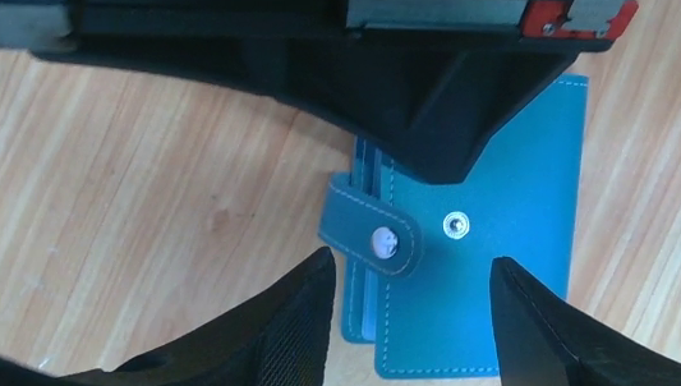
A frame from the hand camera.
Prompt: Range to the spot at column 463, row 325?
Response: 18.0 centimetres

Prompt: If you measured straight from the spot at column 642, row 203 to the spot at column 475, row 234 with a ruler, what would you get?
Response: 7.5 centimetres

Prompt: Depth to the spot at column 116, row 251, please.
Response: 20.8 centimetres

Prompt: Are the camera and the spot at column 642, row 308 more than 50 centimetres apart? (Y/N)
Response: N

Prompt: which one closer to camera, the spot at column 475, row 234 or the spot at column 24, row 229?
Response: The spot at column 475, row 234

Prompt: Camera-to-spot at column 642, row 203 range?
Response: 19.9 centimetres

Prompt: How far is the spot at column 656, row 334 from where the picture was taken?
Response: 20.5 centimetres

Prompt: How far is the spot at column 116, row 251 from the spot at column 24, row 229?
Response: 3.2 centimetres

